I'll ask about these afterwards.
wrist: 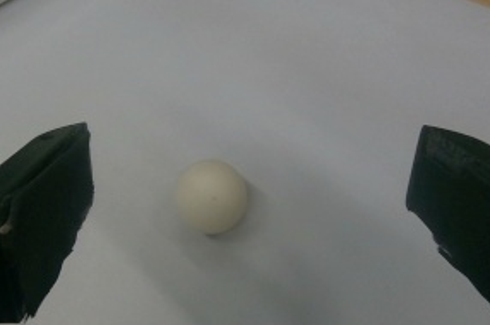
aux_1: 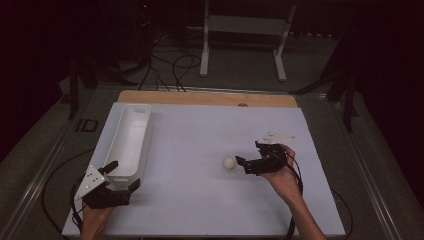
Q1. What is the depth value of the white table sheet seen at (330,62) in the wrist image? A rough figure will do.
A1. 11 inches, roughly.

